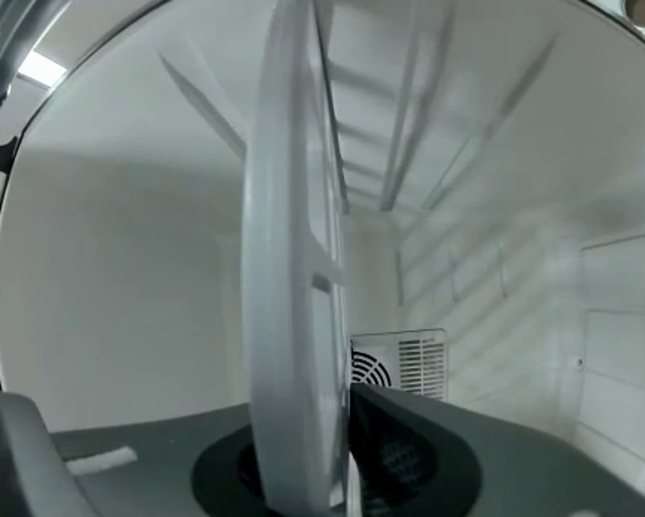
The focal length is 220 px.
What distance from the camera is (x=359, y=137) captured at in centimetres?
11.1

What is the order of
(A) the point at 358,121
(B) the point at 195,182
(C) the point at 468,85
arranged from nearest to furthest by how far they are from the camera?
1. (C) the point at 468,85
2. (A) the point at 358,121
3. (B) the point at 195,182

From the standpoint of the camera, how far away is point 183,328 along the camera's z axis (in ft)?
0.60

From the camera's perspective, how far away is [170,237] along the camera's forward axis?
0.17 m

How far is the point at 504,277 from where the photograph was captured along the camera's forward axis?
19.9 centimetres

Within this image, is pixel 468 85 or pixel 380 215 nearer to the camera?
pixel 468 85

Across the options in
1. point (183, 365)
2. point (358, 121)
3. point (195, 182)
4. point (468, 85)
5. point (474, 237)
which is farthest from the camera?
point (474, 237)

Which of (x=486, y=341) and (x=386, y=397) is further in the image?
(x=486, y=341)

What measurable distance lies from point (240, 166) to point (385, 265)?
0.515 ft

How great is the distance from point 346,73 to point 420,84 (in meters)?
0.03

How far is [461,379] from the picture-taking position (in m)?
0.20

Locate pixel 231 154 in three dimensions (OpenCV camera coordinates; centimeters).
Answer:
(-5.0, -5.8, 11.7)

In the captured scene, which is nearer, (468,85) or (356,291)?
(468,85)

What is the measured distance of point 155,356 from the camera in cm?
15.2

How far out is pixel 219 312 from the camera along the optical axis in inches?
9.08

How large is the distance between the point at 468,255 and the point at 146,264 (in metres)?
0.29

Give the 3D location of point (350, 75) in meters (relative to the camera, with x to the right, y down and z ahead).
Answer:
(0.010, -0.073, 0.077)

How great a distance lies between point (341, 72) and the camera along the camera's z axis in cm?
7.4

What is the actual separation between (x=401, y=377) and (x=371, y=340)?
0.05 m

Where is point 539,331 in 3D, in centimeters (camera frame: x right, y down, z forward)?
(25.0, 8.0, 18.3)

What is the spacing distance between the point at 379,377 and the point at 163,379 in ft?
0.64

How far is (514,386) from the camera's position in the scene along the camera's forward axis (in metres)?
0.18

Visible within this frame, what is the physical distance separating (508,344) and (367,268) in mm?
185
